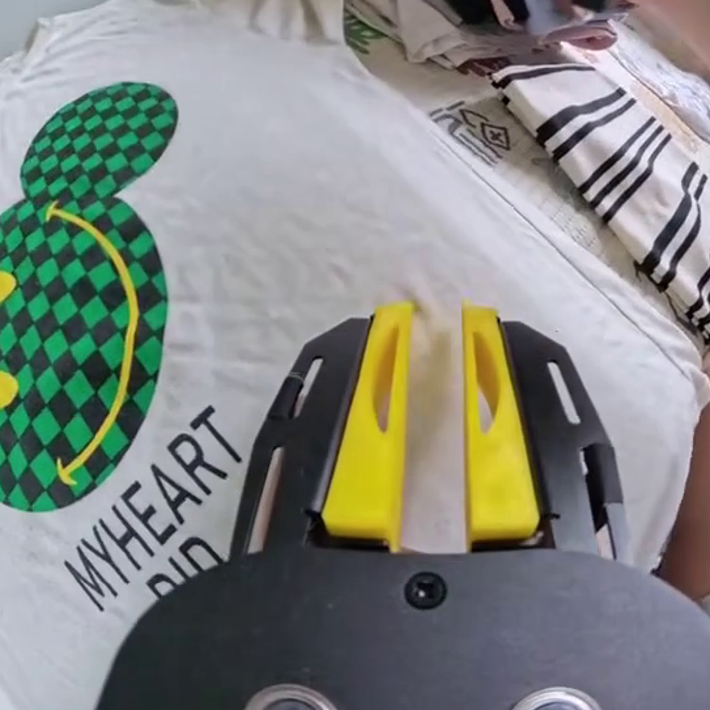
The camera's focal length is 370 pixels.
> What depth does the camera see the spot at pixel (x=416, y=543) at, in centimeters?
Its depth is about 16.6cm.
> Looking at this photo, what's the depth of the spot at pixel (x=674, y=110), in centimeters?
It's about 41.5cm away.
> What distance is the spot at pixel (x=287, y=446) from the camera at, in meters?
0.083m.
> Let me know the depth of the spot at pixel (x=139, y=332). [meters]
0.173m or so.
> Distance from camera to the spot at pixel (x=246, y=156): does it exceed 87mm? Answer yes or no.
yes
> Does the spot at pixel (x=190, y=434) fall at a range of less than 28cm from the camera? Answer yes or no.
yes
